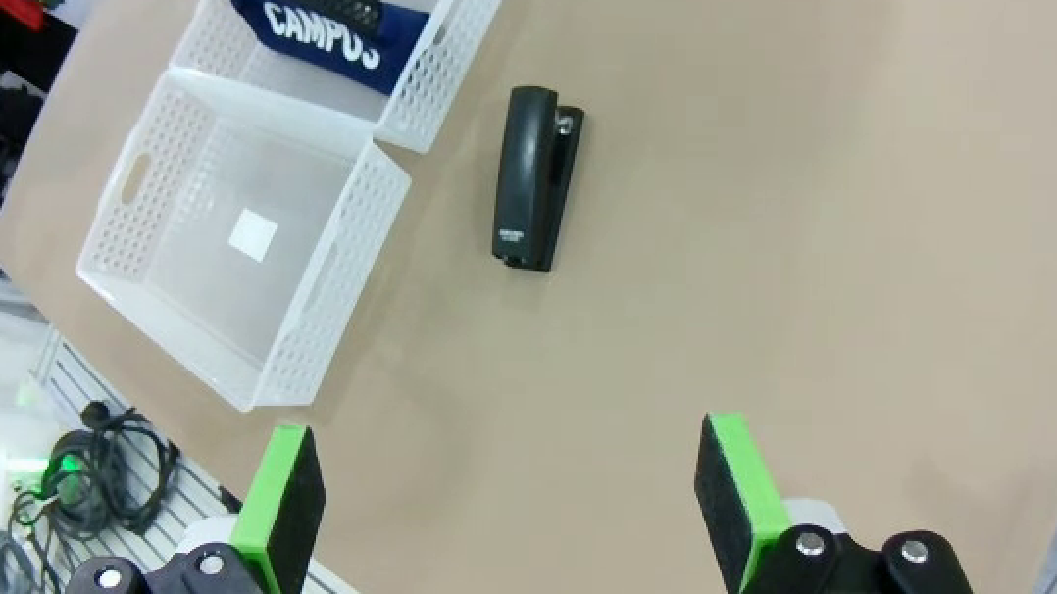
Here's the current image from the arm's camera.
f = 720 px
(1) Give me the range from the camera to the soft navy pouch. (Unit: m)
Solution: 0.53 meters
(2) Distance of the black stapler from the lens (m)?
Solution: 0.45 meters
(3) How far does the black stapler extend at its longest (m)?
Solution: 0.12 meters
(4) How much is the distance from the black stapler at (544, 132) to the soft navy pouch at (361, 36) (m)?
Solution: 0.18 meters
